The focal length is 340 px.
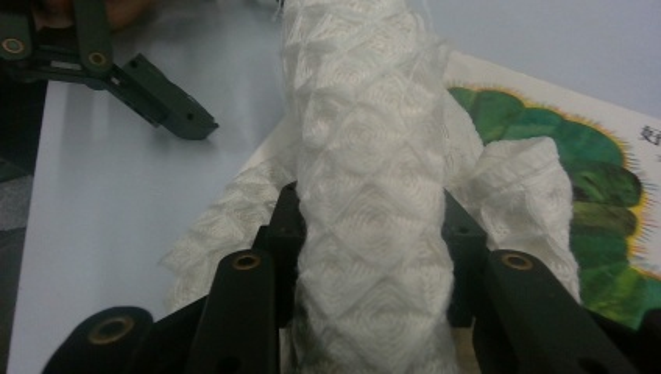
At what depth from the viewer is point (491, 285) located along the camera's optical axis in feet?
0.217

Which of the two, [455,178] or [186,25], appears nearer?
[455,178]

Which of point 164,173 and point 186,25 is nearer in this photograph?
point 164,173

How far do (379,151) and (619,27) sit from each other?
18.7cm

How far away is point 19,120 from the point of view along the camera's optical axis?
235 mm

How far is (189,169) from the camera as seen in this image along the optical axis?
152 mm

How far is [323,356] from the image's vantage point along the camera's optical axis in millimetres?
66

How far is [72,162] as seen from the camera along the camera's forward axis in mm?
161

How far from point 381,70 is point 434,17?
13.8 cm

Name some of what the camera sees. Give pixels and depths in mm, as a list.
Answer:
- cloth (367,194): 71 mm

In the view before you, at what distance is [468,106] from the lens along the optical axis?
0.136 metres

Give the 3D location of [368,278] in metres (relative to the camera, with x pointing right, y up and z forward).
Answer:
(0.008, -0.018, 0.066)

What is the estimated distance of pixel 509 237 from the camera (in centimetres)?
8.9

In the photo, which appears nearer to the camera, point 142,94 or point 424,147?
point 424,147

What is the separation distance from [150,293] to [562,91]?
0.595 feet

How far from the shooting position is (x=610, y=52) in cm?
16.6

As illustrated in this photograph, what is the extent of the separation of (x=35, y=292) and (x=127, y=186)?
0.051m

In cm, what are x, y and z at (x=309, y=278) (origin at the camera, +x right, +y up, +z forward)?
(-0.4, -1.9, 7.0)
